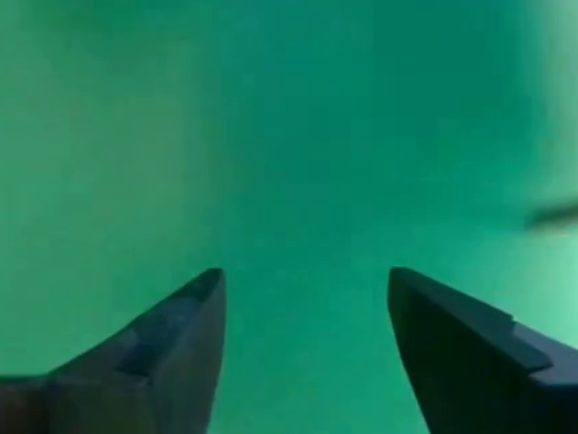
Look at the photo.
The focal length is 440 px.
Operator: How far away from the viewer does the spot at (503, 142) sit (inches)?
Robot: 11.0 inches, roughly.
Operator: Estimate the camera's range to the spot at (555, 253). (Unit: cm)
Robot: The camera is 27.8 centimetres from the spot at (555, 253).
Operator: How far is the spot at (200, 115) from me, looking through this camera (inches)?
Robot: Roughly 9.2 inches.
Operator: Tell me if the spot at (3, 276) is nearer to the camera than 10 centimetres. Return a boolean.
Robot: false
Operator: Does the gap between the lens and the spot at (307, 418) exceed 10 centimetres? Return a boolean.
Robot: true
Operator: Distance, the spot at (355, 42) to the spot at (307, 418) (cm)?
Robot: Around 21.4 centimetres, point to point.
